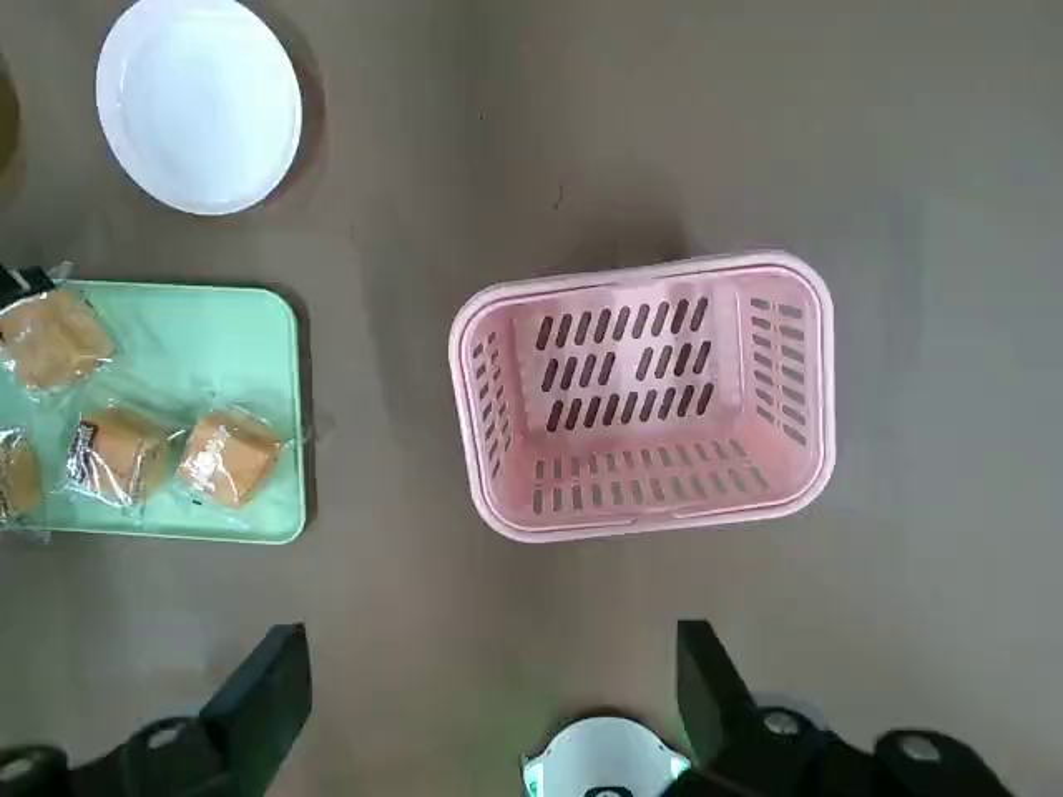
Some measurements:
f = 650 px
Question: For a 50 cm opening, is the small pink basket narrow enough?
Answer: Yes.

